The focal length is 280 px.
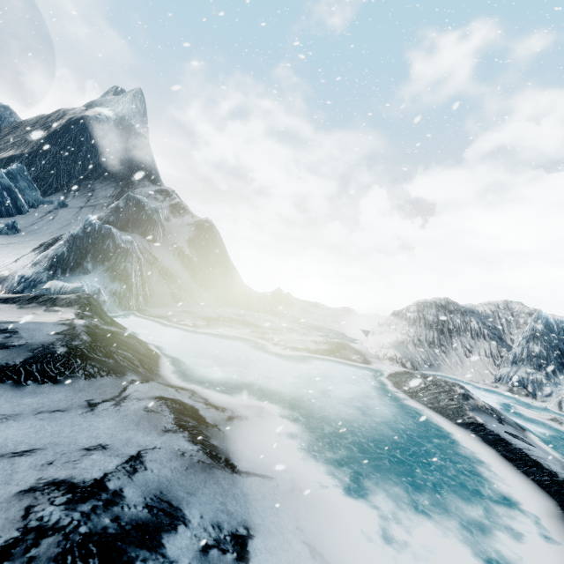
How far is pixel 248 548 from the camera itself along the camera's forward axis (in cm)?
327

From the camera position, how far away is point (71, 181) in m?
35.4

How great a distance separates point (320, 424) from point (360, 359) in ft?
30.9

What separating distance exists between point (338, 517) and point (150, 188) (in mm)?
42500

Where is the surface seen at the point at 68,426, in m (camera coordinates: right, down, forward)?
(-3.53, 2.38, 4.66)

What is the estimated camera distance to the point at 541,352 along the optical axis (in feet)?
56.8

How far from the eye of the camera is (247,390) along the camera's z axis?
881cm

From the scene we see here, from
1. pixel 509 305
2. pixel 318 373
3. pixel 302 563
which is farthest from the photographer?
pixel 509 305

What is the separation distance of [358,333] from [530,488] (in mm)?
27439

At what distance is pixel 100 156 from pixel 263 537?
1934 inches

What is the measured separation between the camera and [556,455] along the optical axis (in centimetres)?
805

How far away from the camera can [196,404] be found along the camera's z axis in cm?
656

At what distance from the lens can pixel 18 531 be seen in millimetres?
2629

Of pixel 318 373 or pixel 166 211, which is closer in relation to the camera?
pixel 318 373

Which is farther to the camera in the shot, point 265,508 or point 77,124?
point 77,124

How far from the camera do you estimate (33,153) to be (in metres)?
34.1

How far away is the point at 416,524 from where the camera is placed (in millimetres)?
4527

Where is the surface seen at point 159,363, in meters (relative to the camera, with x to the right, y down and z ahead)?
(-4.04, 2.68, 9.27)

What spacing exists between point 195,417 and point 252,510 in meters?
2.44

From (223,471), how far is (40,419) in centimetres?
328

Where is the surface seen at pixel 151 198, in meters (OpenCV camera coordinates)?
(-16.94, -10.78, 36.50)

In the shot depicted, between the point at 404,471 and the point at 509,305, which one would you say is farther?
the point at 509,305

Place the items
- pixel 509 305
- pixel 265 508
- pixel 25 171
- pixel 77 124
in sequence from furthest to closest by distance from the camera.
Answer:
pixel 77 124
pixel 25 171
pixel 509 305
pixel 265 508
